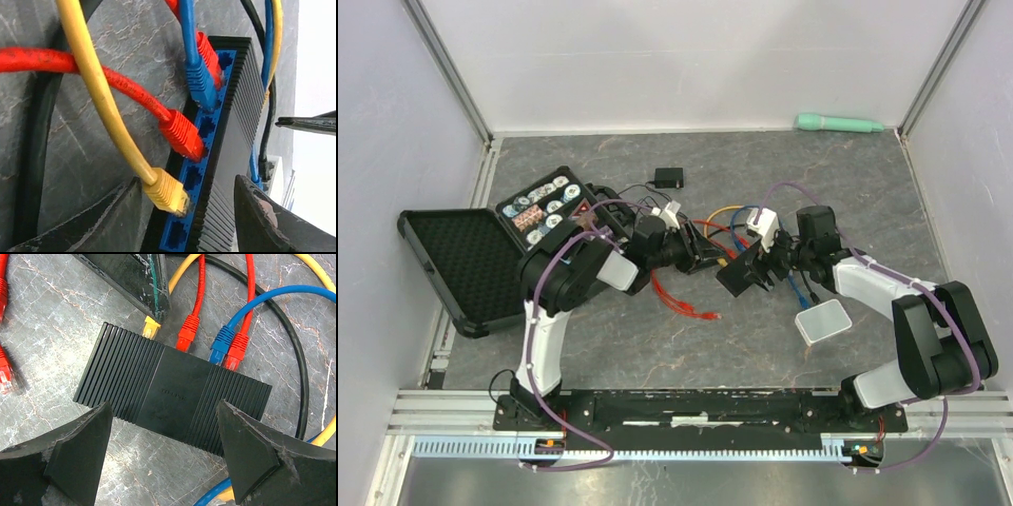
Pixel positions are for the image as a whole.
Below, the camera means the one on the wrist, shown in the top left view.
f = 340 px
<question>aligned with the blue plug at pixel (198, 81) within 3.9 cm?
(1) No
(2) Yes</question>
<answer>2</answer>
<question>Would moving the gripper 5 cm in its pointing direction leave it still before the red plug at pixel (182, 134)?
(1) Yes
(2) No</question>
<answer>2</answer>
<question>What lateral offset separates the yellow plug at pixel (167, 190) from the gripper's fingertips, in cm?</question>
<answer>Left by 0.7 cm.</answer>
<question>What forward advance puts the fingertips level with the blue plug at pixel (198, 81)?
(1) 2.3 cm
(2) 20.0 cm
(3) 4.7 cm
(4) 9.7 cm</question>
<answer>3</answer>
<question>Which way, and how far, should the hand shift sideways to be centered on the red plug at pixel (182, 134), in cm?</question>
<answer>Left by 0.1 cm.</answer>
<question>How far is the yellow plug at pixel (167, 190) from me, looking through this camera?
(1) 14.1 cm
(2) 2.6 cm
(3) 4.5 cm
(4) 8.0 cm</question>
<answer>1</answer>
